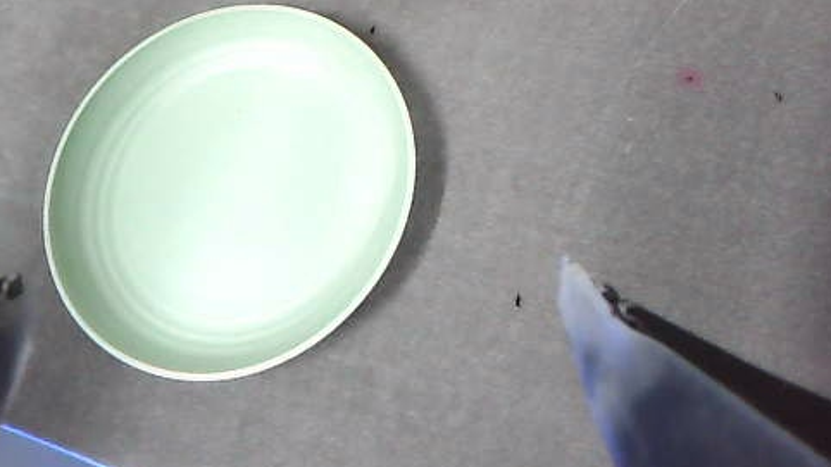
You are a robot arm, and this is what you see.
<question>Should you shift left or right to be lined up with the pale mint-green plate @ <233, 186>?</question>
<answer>left</answer>
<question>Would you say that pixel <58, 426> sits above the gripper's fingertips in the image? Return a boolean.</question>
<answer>false</answer>
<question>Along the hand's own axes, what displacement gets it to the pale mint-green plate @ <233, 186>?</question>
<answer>left by 3.6 centimetres; down by 9.7 centimetres; forward by 26.0 centimetres</answer>
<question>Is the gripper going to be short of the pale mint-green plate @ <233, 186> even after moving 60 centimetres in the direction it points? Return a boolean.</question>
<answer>false</answer>
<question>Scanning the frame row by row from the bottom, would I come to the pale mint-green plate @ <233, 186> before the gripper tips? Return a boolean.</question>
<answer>false</answer>
